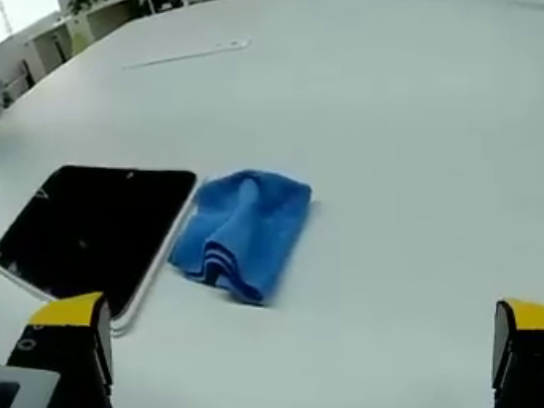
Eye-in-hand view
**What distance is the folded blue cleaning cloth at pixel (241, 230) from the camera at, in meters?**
0.210 meters

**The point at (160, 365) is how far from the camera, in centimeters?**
18.1 centimeters

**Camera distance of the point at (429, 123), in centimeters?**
29.1 centimeters

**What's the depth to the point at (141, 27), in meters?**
0.901 meters

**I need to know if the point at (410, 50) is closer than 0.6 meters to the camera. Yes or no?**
yes

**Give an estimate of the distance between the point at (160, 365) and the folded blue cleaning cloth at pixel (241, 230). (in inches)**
4.0 inches

